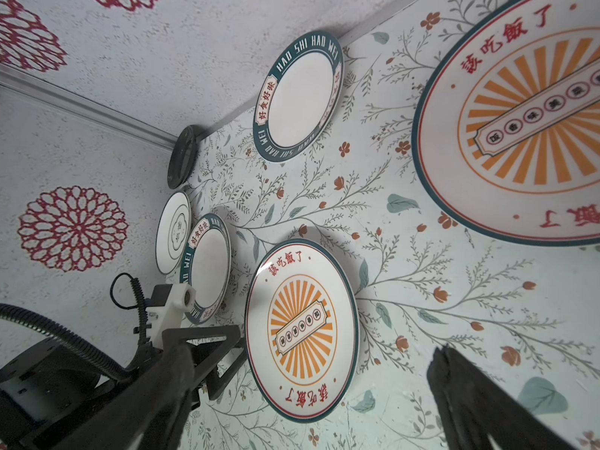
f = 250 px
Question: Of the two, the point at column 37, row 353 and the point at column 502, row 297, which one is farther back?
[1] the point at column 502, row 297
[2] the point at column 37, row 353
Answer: 2

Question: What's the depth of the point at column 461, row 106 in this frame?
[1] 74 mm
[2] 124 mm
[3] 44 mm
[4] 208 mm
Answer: 4

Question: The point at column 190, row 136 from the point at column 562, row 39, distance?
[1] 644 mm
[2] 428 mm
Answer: 1

